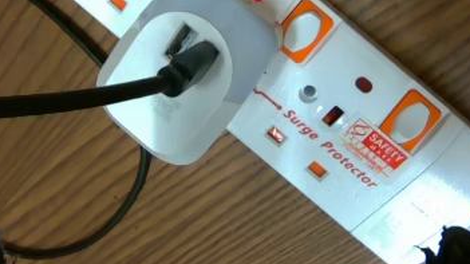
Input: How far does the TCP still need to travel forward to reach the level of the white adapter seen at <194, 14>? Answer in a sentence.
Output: The approach depth from the fingertips to the white adapter seen at <194, 14> is about 2.6 inches.
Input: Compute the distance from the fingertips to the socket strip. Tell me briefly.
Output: Distance from the fingertips to the socket strip: 3.6 inches.
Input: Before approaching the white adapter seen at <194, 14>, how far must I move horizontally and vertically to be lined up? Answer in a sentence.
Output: The sideways and vertical offset from the gripper's axis to the white adapter seen at <194, 14> is 0.4 inches left and 1.4 inches up.
